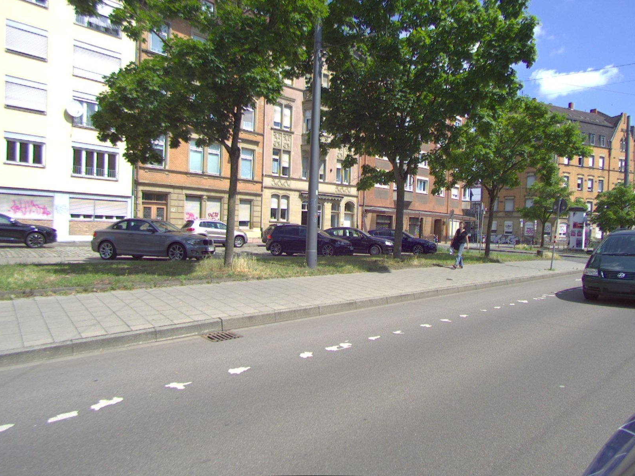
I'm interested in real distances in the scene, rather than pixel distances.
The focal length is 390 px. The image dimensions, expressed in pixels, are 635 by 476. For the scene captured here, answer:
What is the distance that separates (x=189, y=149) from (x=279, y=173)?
7.48 metres

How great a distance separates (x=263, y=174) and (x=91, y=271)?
2166 centimetres

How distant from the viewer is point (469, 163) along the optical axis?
1833 centimetres

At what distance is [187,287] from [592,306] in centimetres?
861

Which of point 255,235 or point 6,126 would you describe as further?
point 255,235

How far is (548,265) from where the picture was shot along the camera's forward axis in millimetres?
17787

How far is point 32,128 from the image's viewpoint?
20.7 m

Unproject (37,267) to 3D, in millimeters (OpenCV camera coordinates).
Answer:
(-6765, 683, 9470)

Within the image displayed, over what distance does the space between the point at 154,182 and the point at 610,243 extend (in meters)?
23.3

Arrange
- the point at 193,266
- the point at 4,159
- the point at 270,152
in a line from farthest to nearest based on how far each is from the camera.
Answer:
the point at 270,152 > the point at 4,159 > the point at 193,266

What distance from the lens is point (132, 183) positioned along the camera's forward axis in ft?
79.1

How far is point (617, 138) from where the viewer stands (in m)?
61.3

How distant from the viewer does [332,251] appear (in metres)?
17.4

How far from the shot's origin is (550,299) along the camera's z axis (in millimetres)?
9421

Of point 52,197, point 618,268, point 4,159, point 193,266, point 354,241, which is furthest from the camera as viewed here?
point 4,159

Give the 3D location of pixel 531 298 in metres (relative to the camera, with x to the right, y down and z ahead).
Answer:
(5.23, 1.41, 9.69)

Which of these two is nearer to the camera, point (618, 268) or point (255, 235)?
point (618, 268)

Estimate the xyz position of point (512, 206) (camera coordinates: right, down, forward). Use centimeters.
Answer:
(3008, -470, 6096)

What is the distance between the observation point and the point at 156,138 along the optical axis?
10193mm

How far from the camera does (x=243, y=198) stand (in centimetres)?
2941

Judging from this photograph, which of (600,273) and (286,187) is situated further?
(286,187)

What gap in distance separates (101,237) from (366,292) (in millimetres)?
9482

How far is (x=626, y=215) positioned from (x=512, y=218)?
2907 cm
